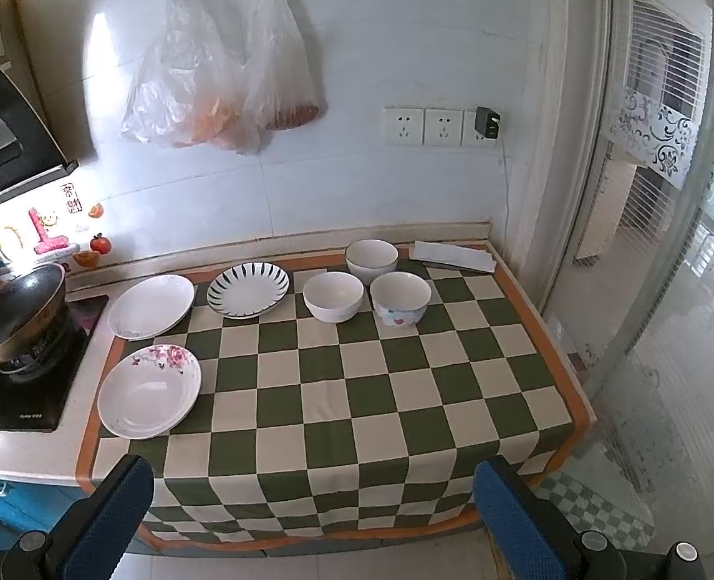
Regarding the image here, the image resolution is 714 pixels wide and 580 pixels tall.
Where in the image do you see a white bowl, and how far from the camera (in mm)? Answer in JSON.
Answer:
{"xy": [333, 295], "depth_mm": 776}

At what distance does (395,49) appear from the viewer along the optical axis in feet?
2.188

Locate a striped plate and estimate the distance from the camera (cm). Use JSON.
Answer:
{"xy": [249, 289], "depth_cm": 82.8}

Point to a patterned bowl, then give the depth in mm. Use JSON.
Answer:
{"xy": [400, 297], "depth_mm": 755}

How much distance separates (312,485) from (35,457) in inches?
21.05

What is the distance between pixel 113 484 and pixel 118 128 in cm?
83.0

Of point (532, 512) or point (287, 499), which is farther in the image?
point (287, 499)

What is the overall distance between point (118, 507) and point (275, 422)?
52.6 centimetres

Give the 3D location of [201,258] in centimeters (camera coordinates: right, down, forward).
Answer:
(-37.7, -8.6, 89.5)

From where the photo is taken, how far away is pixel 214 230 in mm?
869

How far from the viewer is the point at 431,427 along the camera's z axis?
56.4cm

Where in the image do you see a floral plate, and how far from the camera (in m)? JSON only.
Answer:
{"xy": [149, 391], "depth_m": 0.610}

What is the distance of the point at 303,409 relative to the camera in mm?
590

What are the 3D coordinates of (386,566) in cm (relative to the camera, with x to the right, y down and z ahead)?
(11.9, 87.2, 100.2)

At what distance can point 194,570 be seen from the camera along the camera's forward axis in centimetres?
94.9

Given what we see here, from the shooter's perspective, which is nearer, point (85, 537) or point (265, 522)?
point (85, 537)

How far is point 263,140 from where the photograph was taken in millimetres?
753

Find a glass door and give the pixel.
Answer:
(690,297)

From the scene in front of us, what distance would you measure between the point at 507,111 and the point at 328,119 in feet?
1.337

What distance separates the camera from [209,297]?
78.5 cm

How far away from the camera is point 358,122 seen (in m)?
0.761

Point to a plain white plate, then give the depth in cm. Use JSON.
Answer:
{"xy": [152, 305], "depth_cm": 79.6}

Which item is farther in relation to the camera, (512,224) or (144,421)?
(512,224)
